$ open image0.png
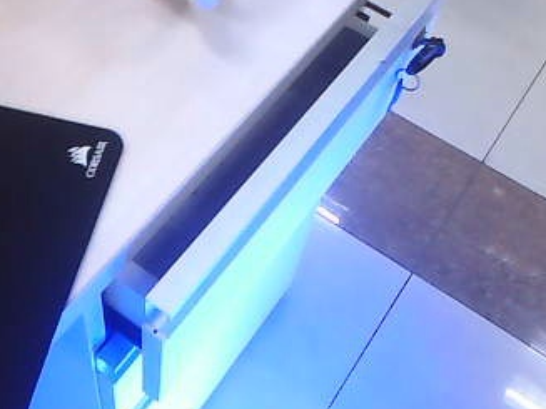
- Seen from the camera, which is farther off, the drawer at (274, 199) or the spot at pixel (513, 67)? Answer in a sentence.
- I'd go with the spot at pixel (513, 67).
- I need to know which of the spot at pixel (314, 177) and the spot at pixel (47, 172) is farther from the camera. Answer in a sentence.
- The more distant is the spot at pixel (314, 177).
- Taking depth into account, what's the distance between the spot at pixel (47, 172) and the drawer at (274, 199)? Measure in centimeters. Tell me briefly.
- Roughly 14.9 cm in a straight line.
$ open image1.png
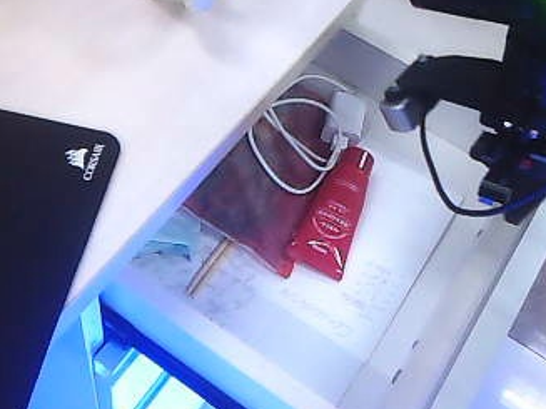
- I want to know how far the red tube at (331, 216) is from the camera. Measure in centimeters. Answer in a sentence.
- I'd say 66.3 cm.
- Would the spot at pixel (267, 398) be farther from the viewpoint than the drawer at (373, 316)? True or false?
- false
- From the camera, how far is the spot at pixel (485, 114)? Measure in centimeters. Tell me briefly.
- Around 49.1 cm.
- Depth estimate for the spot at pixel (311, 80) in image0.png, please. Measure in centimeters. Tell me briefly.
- About 57.1 cm from the camera.
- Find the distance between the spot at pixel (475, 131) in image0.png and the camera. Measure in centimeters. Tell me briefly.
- Close to 153.1 cm.
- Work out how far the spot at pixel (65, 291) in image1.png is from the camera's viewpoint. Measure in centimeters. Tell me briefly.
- Maybe 43.2 cm.
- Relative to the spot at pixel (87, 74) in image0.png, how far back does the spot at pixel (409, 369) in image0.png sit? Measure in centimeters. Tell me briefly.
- by 71.7 cm
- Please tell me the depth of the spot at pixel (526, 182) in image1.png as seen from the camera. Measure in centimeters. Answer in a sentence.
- The spot at pixel (526, 182) in image1.png sits about 51.7 cm away.
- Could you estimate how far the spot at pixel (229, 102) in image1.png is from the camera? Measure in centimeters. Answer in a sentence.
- It's 52.8 cm away.
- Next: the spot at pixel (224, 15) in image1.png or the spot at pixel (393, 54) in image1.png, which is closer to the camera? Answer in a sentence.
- The spot at pixel (224, 15) in image1.png is the nearer one.
